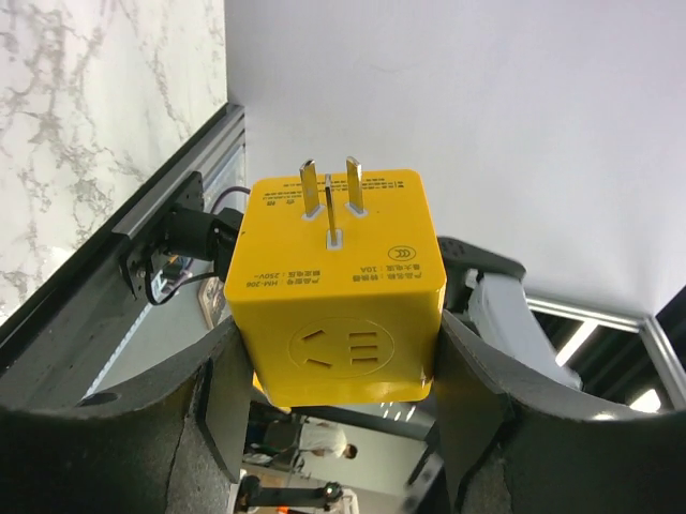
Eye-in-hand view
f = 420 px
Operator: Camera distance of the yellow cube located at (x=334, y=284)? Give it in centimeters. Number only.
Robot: 11
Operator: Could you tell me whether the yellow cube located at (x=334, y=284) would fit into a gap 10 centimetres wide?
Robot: yes
